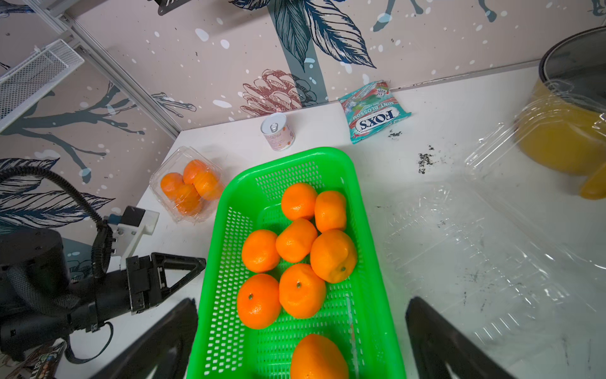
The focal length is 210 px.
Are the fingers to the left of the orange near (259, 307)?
No.

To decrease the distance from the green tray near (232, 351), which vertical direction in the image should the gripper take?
Down.

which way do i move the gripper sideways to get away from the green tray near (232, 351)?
Right.

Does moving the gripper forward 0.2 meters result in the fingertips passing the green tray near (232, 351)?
Yes.

